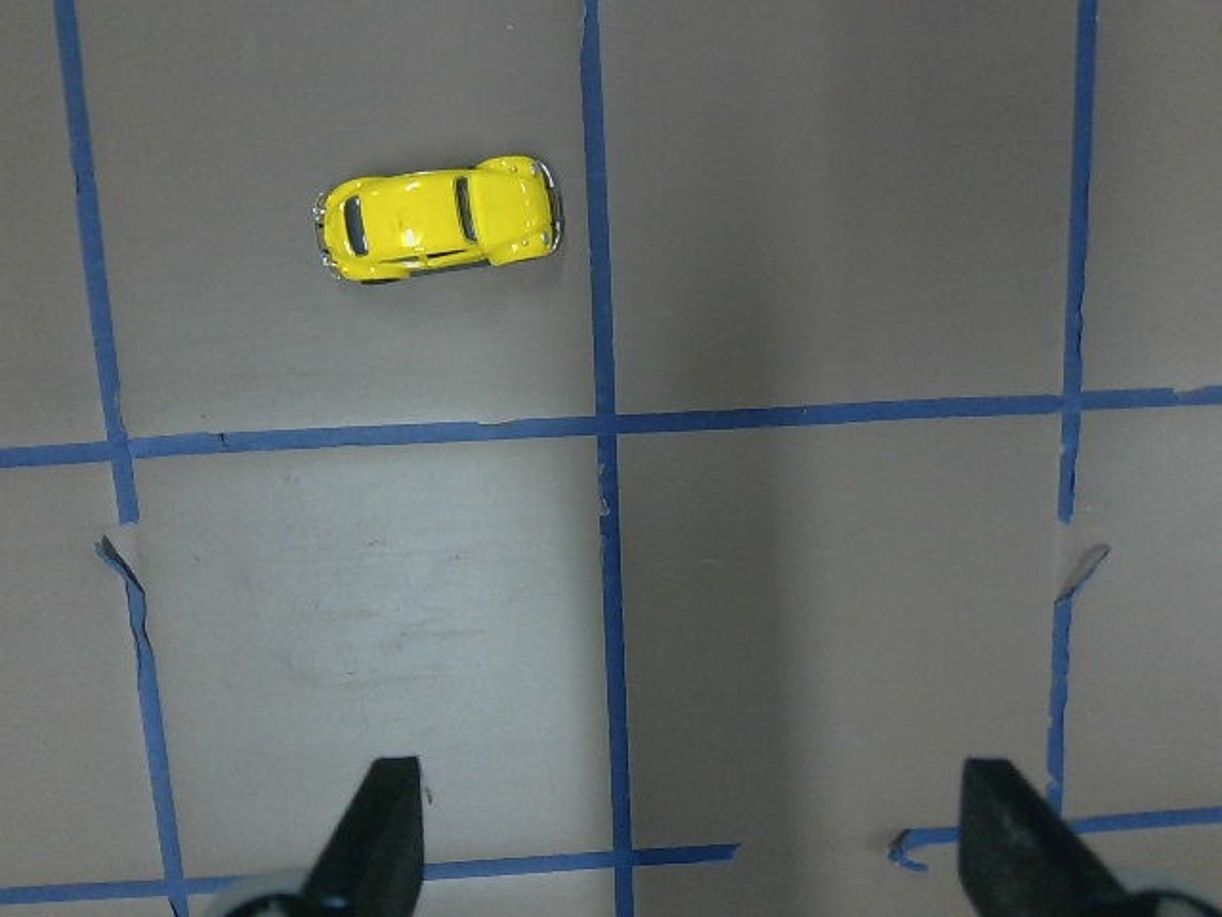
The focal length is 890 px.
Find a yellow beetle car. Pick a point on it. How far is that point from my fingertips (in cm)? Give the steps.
Where the fingertips would meet: pixel (684, 779), depth: about 16.0 cm
Yellow beetle car: pixel (384, 228), depth: about 39.7 cm
Forward = object depth - fingertip depth = 39.7 - 16.0 = 23.7 cm
Right of the fingertips: about -11.6 cm
Down from the fingertips: about -16.2 cm
Straight-line distance = sqrt(forward^2 + right^2 + down^2) = sqrt(23.7^2 + (-11.6)^2 + (-16.2)^2) = 31.0 cm
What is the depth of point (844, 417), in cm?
45.5
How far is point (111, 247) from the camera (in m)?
0.42
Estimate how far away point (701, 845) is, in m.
0.49
